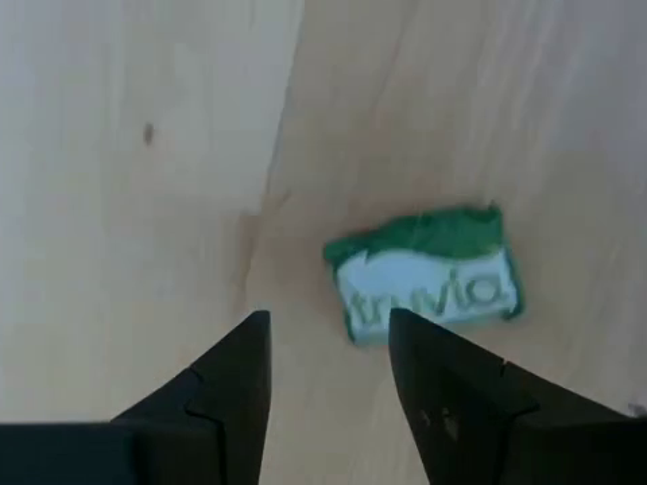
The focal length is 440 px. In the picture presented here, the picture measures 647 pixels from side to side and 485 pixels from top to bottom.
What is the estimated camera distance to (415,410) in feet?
0.300

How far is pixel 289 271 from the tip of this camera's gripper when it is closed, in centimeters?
2.5

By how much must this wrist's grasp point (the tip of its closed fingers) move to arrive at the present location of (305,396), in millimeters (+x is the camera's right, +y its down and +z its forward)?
(-7, 29, 28)

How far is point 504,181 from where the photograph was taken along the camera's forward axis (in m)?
0.120

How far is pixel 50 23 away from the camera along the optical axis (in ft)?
0.388

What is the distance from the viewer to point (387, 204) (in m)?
0.123

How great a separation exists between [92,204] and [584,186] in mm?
139

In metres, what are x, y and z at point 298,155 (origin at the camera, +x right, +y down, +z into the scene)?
(-0.007, -0.024, 0.122)

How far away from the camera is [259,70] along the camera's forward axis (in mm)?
118

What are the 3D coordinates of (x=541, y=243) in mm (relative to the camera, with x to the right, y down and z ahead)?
(58, 0, 123)

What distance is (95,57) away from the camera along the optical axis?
0.120 meters

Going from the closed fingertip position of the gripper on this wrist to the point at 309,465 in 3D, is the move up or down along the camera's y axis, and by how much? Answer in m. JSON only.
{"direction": "down", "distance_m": 0.054}

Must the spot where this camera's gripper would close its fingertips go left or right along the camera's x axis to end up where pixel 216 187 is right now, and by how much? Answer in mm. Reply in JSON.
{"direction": "left", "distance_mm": 32}

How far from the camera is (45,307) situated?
138 mm

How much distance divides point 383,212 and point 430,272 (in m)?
0.021

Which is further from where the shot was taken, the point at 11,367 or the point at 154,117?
the point at 11,367

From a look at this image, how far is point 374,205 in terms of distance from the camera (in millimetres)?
123

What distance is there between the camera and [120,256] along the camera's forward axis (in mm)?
132

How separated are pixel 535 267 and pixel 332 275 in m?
0.056

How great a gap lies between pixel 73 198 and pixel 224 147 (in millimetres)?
51

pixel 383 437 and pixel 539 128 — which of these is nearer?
pixel 539 128

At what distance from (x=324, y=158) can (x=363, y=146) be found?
0.036 feet

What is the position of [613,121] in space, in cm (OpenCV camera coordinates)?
(7.2, -3.0, 11.5)

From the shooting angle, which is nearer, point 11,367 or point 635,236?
point 635,236

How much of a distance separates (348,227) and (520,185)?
0.047 metres
